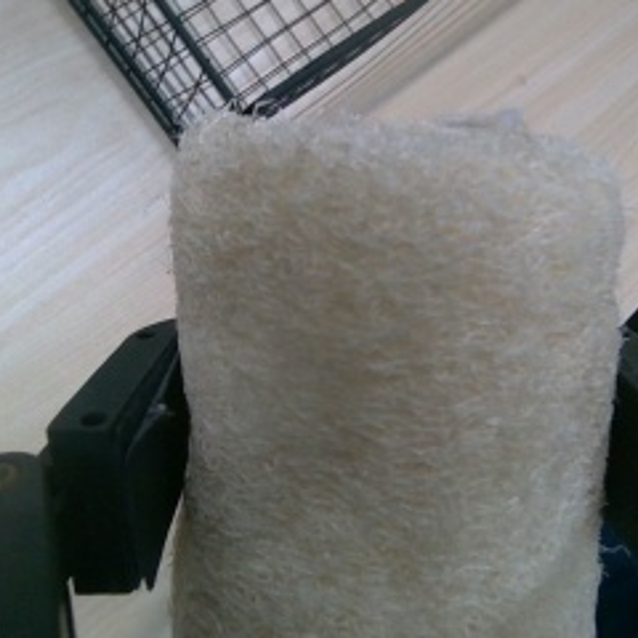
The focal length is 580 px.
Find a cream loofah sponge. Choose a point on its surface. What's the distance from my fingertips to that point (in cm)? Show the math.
Where the fingertips would meet: at (371, 357), depth ≈ 11.4 cm
Cream loofah sponge: at (397, 251), depth ≈ 6.2 cm
Ahead = object depth − fingertip depth = 6.2 − 11.4 = -5.2 cm
Right of the fingertips ≈ -0.2 cm
Down from the fingertips ≈ -1.5 cm
Straight-line distance = √(ahead² + right² + down²) = √((-5.2)² + (-0.2)² + (-1.5)²) = 5.4 cm
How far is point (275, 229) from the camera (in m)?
0.06
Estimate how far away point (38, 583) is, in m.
0.05
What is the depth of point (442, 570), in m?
0.07
